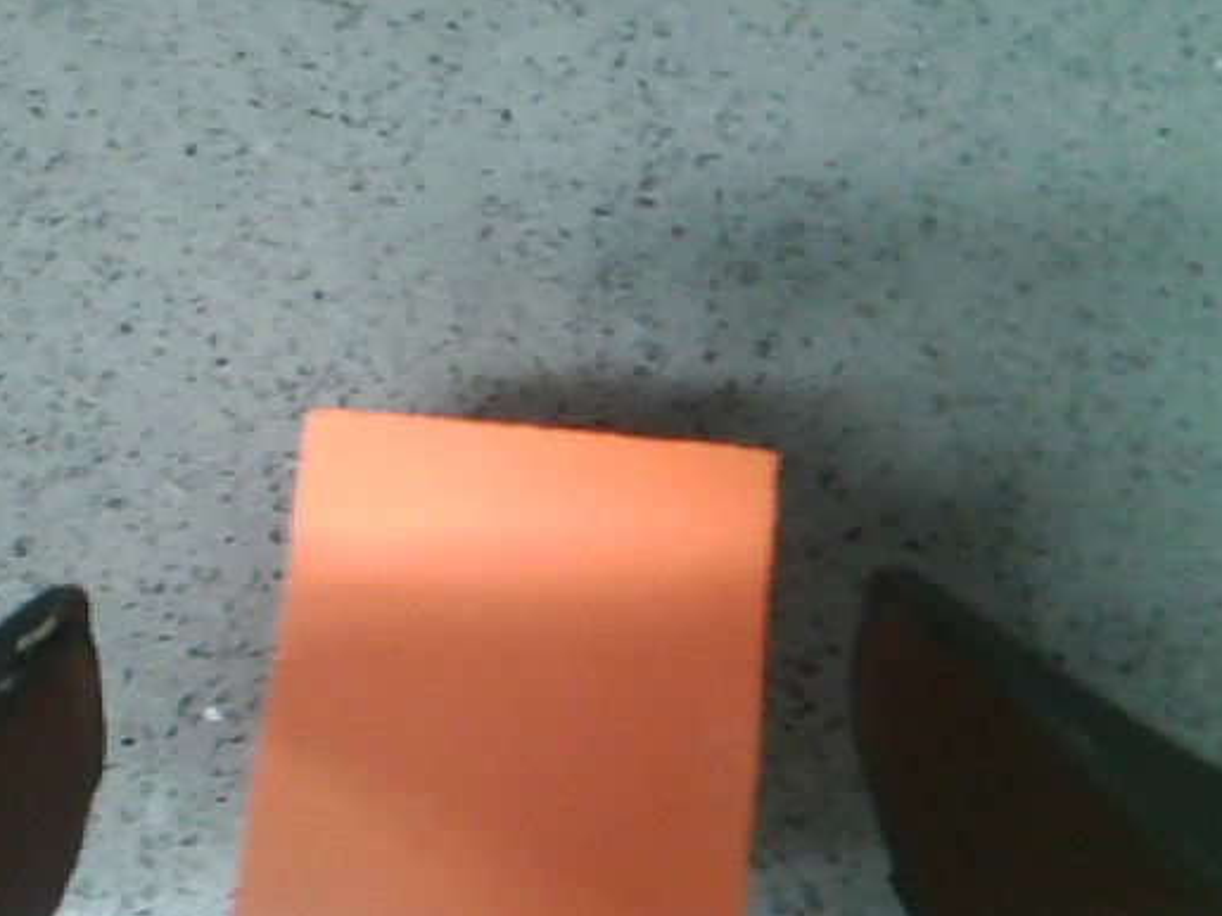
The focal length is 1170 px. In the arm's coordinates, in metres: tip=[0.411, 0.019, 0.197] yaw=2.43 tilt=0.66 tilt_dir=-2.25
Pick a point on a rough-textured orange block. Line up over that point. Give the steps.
Rough-textured orange block: pixel (511, 736)
Going straight down, the gripper lands at: (508, 675)
Offset right in the picture ~ 0.000 m
Offset up in the picture ~ -0.008 m
Picture right, in the arm's axes = (cos(yaw), sin(yaw)) = (cos(2.43), sin(2.43)) = (-0.757, 0.653)
Picture up, in the arm's axes = (-sin(yaw), cos(yaw)) = (-0.653, -0.757)
Move = offset right * picture right + offset up * picture up = 0.000 * (-0.757, 0.653) + (-0.008) * (-0.653, -0.757) = (0.005, 0.006) m
Goal = tip + move = (0.411, 0.019) + (0.005, 0.006) = (0.416, 0.025) m
Length of the move = sqrt(0.005**2 + 0.006**2) = 0.008 m
Lined up before the move (within 0.02 m)? 0.008 < 0.02, so yes
